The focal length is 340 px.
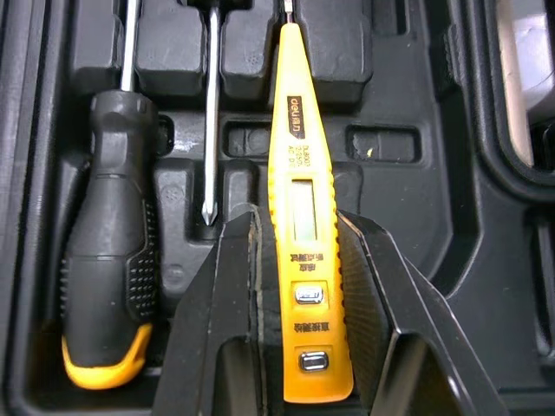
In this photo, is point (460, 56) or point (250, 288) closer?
point (250, 288)

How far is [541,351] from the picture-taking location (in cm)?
11.1

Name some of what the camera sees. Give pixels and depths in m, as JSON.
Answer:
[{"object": "yellow tester pen", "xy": [303, 225], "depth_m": 0.089}]

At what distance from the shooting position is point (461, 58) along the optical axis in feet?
0.397

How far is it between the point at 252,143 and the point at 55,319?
0.274 feet

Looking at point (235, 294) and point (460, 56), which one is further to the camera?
point (460, 56)

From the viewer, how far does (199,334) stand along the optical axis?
5.7 cm

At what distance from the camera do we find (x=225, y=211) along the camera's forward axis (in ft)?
0.369

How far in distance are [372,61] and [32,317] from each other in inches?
5.26

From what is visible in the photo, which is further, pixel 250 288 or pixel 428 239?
pixel 428 239

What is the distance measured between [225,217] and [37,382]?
72mm

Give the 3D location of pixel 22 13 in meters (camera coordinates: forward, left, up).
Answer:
(0.115, 0.087, 0.066)

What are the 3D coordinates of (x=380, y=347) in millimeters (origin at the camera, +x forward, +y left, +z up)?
(61, -19, -25)

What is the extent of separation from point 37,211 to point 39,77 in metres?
0.043

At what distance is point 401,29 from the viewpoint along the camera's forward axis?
12.9 cm

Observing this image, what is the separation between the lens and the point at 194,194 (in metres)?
0.113

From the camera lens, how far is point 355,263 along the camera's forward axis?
7.4 centimetres

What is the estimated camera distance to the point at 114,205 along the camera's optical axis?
0.105m
